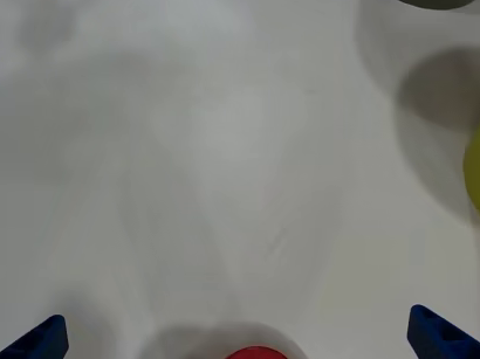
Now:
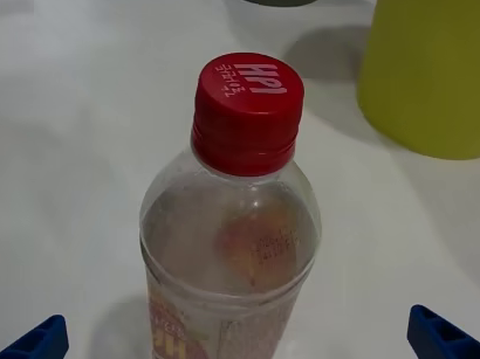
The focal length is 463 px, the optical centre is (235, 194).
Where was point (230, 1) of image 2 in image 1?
out of view
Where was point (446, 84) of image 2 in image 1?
out of view
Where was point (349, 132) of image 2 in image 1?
[439, 197]
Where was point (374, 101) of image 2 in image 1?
[478, 172]
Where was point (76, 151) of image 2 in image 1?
[167, 158]
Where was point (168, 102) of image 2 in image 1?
[265, 117]
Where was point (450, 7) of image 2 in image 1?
out of view
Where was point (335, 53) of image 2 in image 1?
[463, 86]
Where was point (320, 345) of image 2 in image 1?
out of view
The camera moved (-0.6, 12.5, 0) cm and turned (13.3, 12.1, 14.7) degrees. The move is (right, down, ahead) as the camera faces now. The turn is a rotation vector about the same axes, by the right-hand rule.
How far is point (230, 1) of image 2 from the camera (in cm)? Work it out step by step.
In image 1: out of view, so can't triangulate
Depth ≈ 58.7 cm
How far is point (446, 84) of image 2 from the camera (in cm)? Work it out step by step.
In image 1: out of view, so can't triangulate
Depth ≈ 37.3 cm
